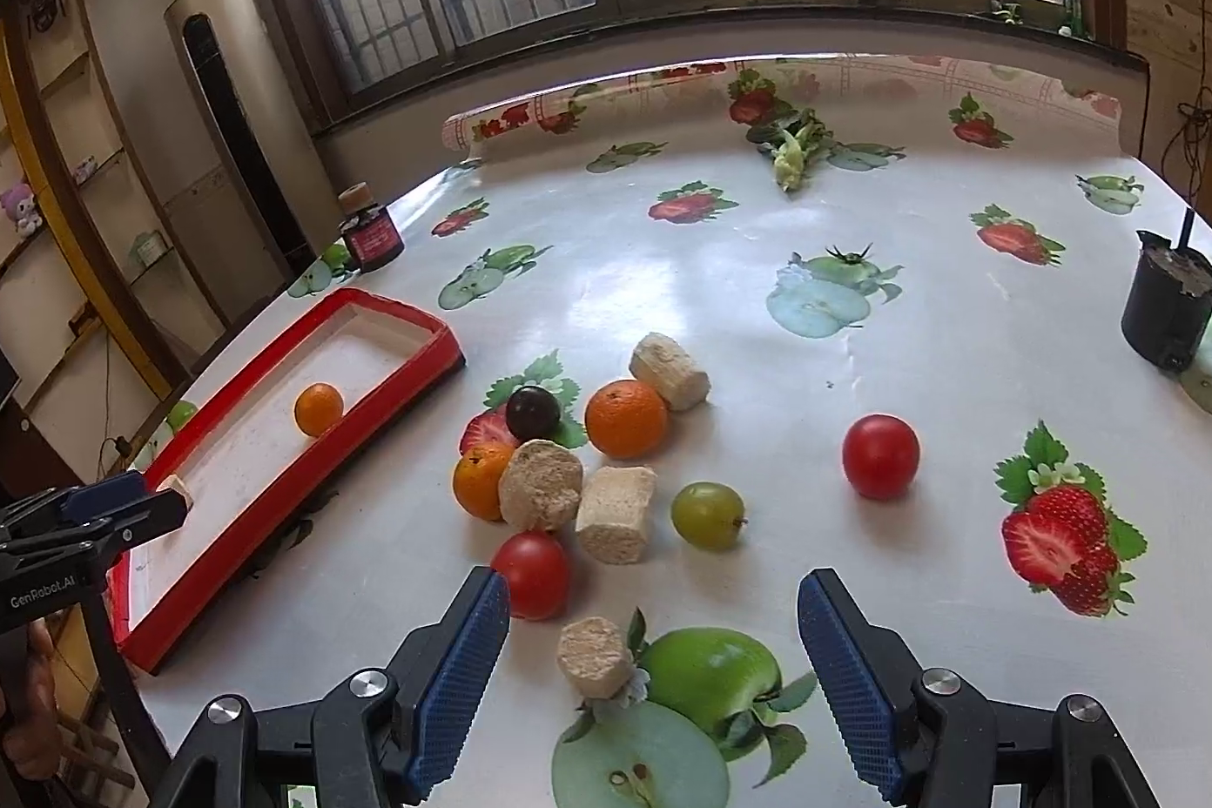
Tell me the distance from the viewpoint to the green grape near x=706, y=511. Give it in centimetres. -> Close to 19.5 centimetres.
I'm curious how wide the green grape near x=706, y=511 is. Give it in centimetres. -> 2.7 centimetres, roughly.
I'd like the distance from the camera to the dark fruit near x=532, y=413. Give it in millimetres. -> Looks like 254 millimetres.
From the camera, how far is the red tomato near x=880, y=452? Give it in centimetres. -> The red tomato near x=880, y=452 sits about 18.9 centimetres away.
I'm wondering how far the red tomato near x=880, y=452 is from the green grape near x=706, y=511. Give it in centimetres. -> That's roughly 7.0 centimetres.
